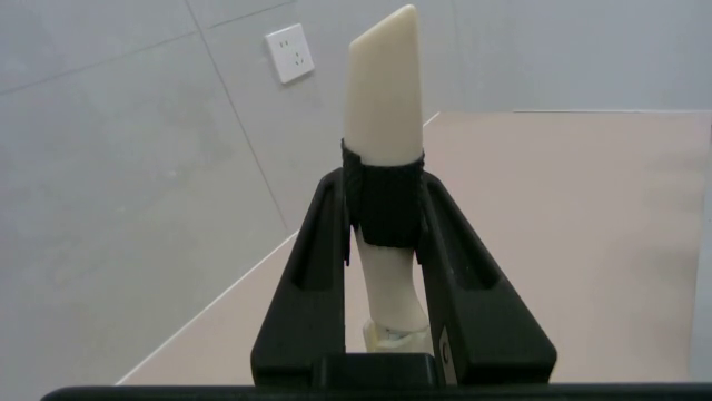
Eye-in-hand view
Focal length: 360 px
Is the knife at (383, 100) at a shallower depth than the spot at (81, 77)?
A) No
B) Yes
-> B
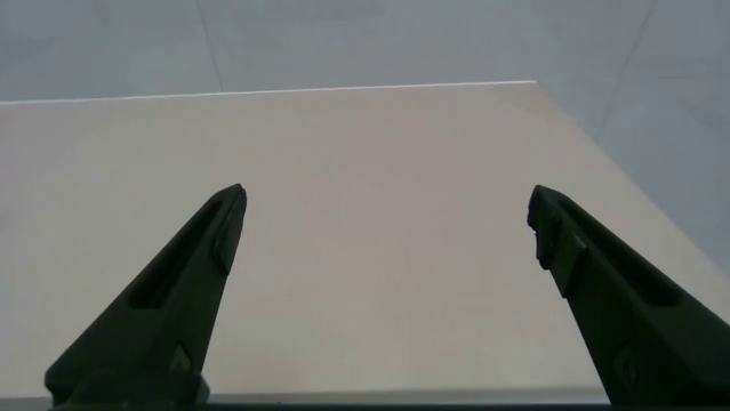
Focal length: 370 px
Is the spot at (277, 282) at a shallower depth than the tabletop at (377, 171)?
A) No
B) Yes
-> B
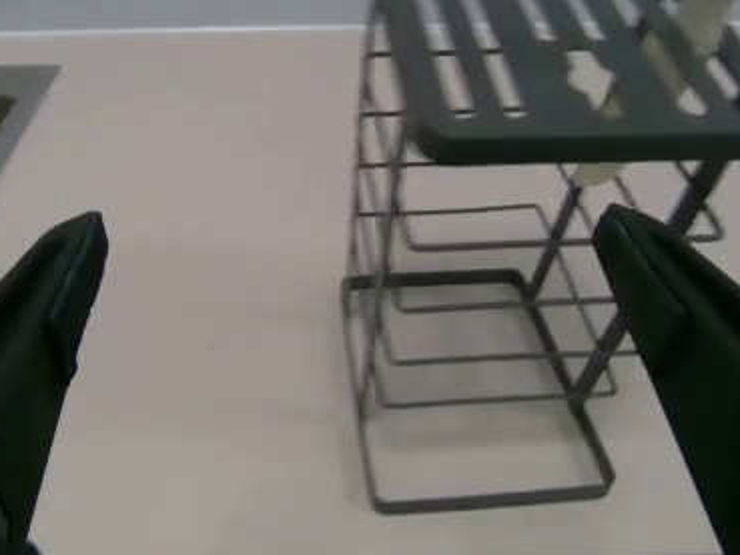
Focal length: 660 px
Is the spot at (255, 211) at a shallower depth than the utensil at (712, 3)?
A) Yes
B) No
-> B
